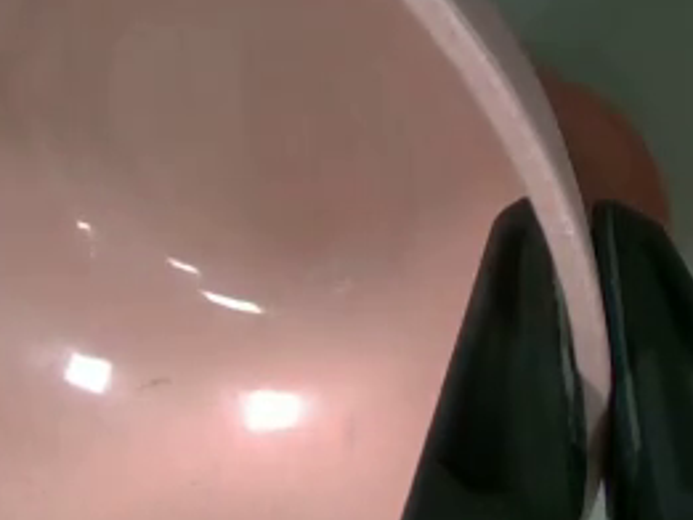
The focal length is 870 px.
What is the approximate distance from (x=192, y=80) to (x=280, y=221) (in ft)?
0.094

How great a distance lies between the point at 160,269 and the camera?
174 millimetres

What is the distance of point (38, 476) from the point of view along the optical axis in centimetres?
17.2

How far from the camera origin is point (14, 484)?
171 mm

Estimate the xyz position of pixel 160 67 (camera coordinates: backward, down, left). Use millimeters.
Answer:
(-154, -32, 30)

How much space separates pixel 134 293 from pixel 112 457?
31mm

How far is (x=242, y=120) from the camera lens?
0.155 metres

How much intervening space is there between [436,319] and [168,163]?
0.189 feet

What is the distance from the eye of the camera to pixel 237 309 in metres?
0.172

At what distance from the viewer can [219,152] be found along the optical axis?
6.32 inches

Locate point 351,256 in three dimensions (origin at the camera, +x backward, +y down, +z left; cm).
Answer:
(-15.6, 0.0, -0.1)

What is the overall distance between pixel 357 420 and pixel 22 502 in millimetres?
63

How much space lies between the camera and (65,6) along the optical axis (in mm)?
150

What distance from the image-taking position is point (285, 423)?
0.166 m

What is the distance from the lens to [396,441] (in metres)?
0.148

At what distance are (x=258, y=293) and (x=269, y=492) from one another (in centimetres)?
3.7

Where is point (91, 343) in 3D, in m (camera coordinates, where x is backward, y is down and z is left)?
(-0.177, 0.016, 0.047)

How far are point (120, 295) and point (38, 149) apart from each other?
0.100 feet
